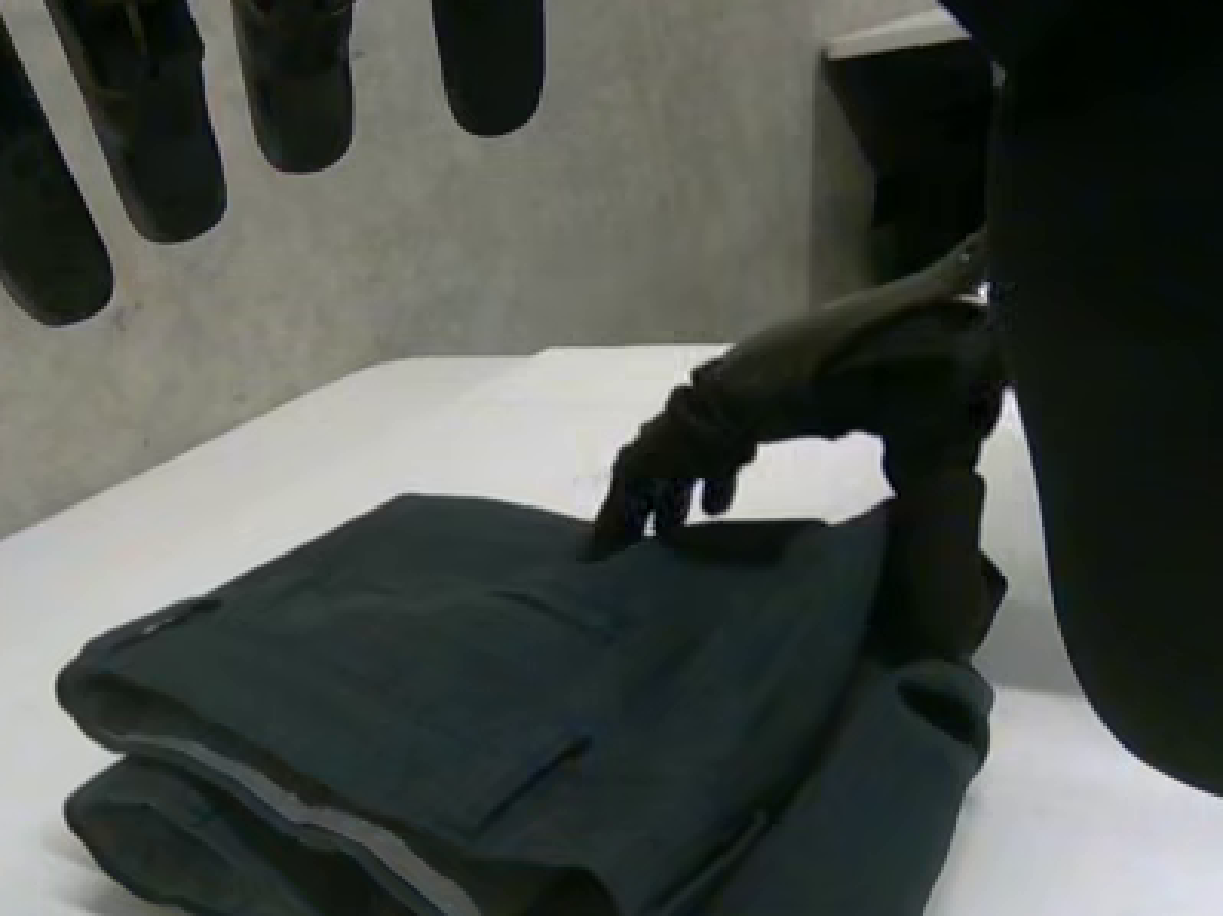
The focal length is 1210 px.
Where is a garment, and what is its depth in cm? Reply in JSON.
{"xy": [461, 761], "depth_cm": 32.2}
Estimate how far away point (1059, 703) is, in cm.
38.3
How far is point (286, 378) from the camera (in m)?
0.97
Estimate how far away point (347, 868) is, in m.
0.33
